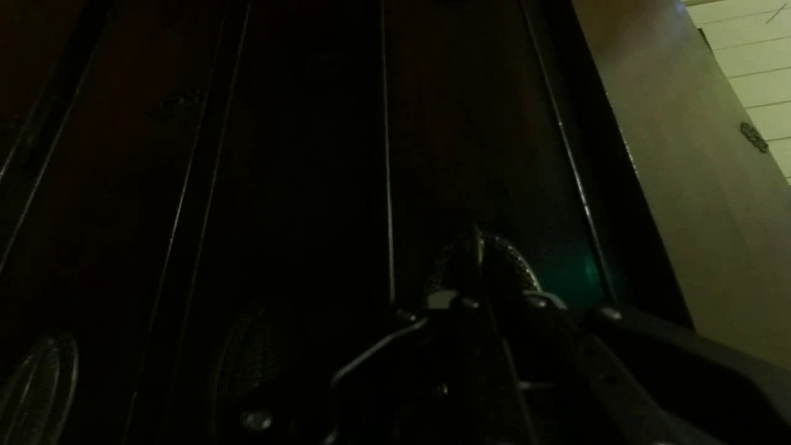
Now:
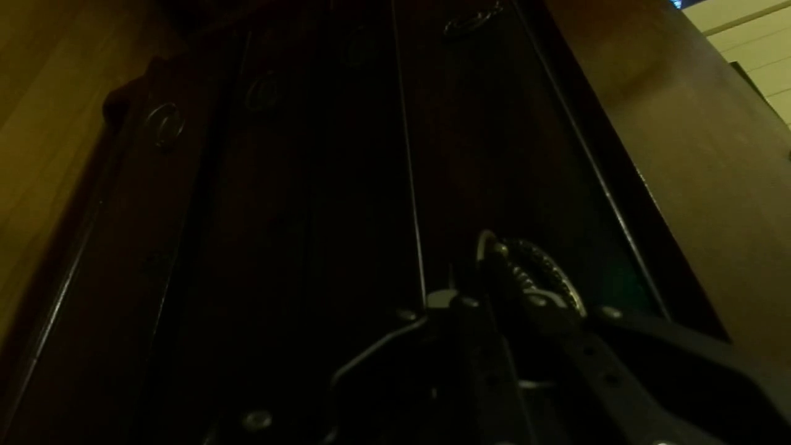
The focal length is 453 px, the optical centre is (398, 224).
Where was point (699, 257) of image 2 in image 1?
[657, 202]
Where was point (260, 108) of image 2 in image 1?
out of view
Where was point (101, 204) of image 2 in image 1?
out of view
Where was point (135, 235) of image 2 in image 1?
out of view
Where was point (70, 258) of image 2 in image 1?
out of view
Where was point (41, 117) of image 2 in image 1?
out of view
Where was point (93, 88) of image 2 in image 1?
out of view
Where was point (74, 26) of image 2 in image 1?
out of view
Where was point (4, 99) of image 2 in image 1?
out of view
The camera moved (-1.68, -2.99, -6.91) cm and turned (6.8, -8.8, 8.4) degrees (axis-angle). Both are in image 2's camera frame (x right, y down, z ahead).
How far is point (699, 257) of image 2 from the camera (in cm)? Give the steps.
Match in image 1: (657, 202)
Lens distortion: small
Corrected for the turn = (657, 202) rotated by (-6.8, 8.8, -8.4) degrees = (755, 209)
Shift in x = 755 - 699 = 56 px
Pixels from centre = 755 - 398 = 357 px
Depth = (focal length * move right - pixels from centre * move ahead) / shift = (453 * (-1.68) - 357 * (-6.91)) / 56 = (-761.04 - (-2466.87)) / 56 = 1705.83 / 56 = 30.5 cm
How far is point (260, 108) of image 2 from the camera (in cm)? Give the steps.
Match in image 1: out of view, so can't triangulate
Estimated depth ≈ 64.9 cm
